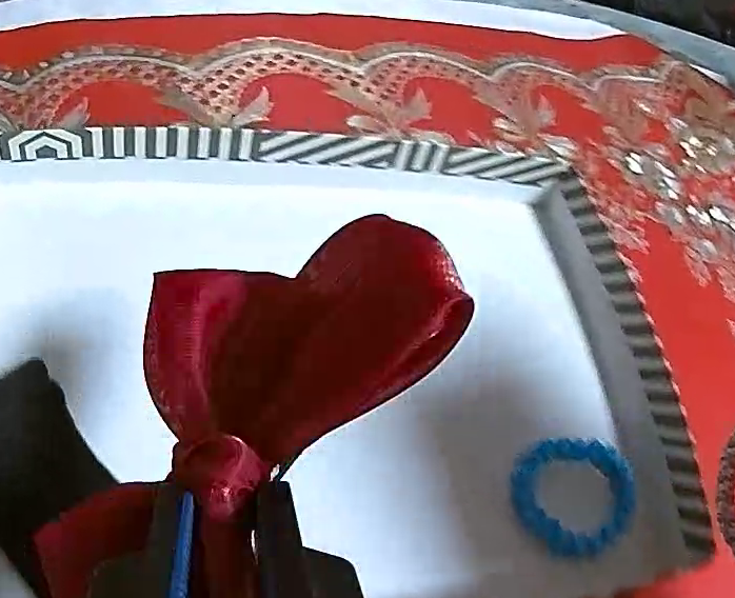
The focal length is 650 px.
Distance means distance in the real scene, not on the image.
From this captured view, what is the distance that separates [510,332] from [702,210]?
251 mm

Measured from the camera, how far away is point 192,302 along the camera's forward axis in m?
0.135

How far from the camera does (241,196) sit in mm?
320

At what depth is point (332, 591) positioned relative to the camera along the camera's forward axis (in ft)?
0.286

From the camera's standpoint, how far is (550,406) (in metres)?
0.302

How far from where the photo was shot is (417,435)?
274 mm

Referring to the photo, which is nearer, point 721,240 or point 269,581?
point 269,581

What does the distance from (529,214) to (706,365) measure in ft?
0.474

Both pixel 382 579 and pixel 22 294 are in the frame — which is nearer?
pixel 382 579

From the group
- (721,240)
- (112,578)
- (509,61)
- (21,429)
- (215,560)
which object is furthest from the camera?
(509,61)

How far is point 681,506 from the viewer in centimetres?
26.5

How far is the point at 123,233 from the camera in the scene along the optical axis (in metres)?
0.289

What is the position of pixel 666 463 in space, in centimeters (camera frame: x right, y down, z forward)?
(14.6, 7.4, 28.0)

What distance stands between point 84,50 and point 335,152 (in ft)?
0.616

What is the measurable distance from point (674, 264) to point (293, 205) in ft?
0.848

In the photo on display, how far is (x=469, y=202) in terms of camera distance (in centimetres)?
36.5

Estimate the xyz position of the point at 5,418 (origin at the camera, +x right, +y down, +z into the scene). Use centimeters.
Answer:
(-12.4, 4.1, 19.6)

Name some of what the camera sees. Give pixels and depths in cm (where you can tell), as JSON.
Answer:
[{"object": "blue beaded bracelet", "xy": [572, 496]}, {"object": "red satin bow", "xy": [301, 325], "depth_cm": 13.8}, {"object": "black band", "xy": [17, 462]}, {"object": "white tray", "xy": [575, 262], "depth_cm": 35.2}]
